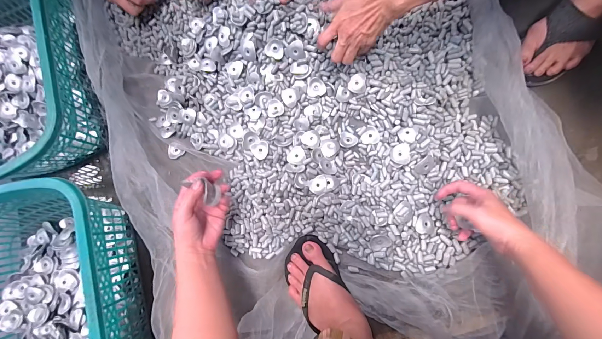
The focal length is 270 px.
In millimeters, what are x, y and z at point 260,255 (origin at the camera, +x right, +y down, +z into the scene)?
(-76, 162, 516)

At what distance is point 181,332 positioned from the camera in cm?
33.7

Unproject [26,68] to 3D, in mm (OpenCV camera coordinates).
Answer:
(-568, -209, 567)

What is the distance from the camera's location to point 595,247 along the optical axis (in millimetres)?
413

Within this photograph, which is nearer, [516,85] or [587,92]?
[516,85]

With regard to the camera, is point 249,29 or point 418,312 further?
point 249,29

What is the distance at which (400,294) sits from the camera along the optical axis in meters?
0.438

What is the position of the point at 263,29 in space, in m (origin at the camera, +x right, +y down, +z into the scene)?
(-0.070, -0.262, 0.513)

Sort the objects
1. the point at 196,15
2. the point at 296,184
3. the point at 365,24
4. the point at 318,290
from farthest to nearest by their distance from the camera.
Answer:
the point at 196,15 > the point at 296,184 > the point at 318,290 > the point at 365,24

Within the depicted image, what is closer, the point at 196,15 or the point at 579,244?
the point at 579,244

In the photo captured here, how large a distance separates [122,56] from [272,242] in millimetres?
499

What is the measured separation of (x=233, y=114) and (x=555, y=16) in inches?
23.02

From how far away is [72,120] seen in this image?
509mm

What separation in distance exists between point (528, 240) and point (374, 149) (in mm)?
261

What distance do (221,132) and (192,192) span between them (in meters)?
0.196

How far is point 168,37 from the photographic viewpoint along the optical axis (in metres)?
0.585

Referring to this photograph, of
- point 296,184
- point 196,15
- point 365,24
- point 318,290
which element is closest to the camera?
point 365,24

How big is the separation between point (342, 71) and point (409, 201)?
0.855 feet

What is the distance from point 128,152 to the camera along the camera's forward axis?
0.514 meters

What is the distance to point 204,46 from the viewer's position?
56.2 cm

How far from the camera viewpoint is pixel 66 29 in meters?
0.554

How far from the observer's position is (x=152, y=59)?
60.4cm

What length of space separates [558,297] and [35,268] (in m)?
0.836
